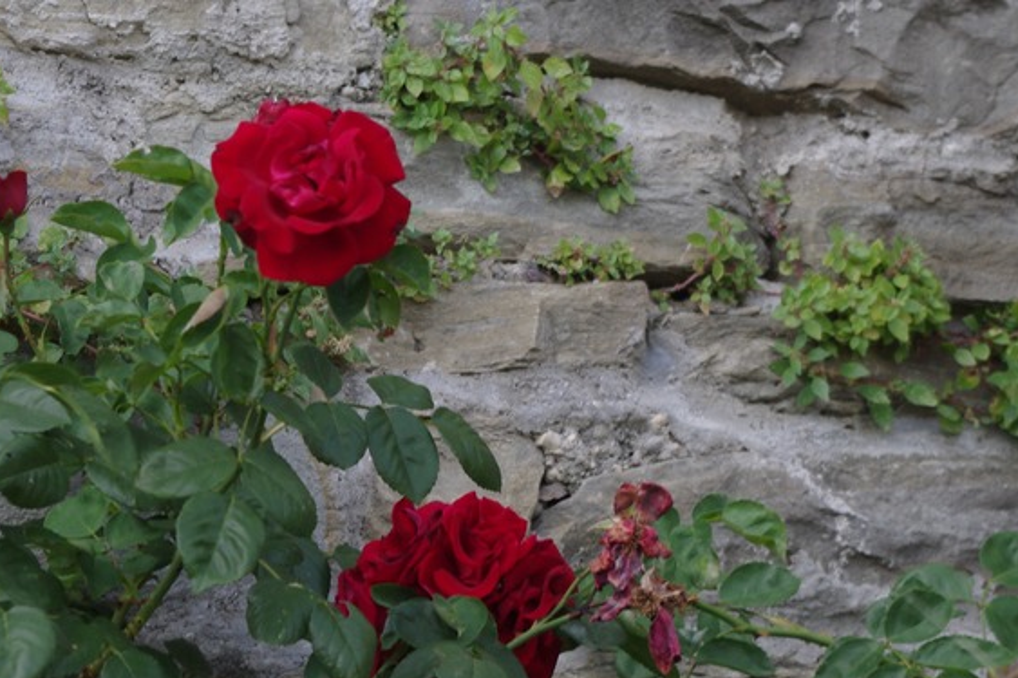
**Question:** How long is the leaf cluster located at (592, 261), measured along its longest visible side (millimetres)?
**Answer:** 57 mm

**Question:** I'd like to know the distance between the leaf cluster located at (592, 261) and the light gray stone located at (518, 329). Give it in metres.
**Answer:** 0.065 m

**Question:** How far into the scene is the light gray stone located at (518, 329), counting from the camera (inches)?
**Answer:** 48.8 in

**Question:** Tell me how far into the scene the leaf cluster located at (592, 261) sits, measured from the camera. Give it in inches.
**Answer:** 49.9 in

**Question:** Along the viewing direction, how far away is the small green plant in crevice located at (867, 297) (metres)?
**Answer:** 1.255 m

